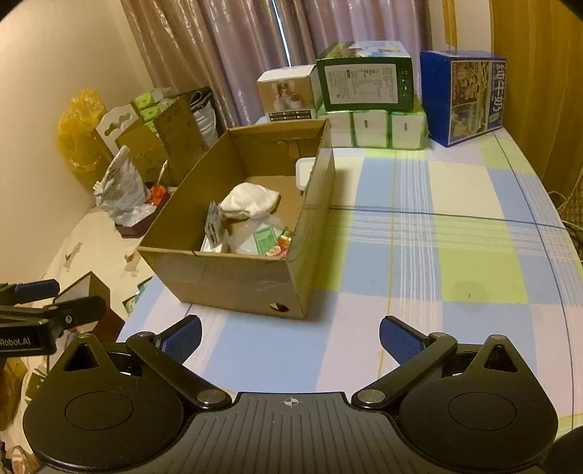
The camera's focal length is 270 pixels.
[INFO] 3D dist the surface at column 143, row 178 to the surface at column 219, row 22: 104.2 centimetres.
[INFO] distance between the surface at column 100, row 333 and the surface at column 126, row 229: 54.9 centimetres.
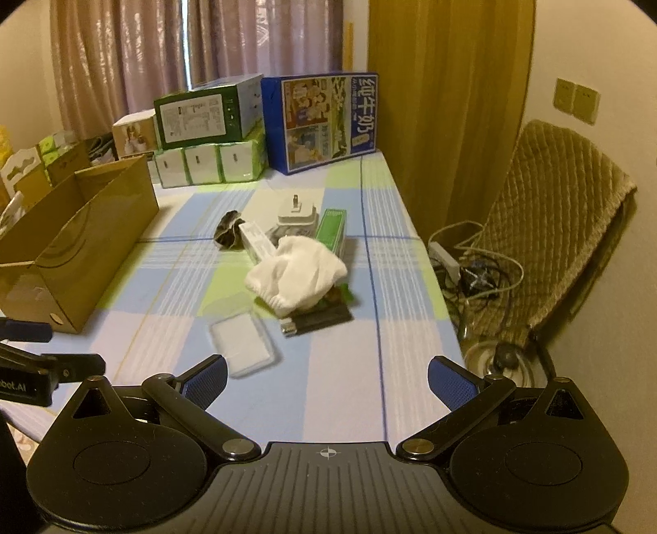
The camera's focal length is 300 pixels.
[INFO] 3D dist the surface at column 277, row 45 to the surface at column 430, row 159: 105.8 centimetres.
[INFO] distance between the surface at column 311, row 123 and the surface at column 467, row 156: 52.9 centimetres.
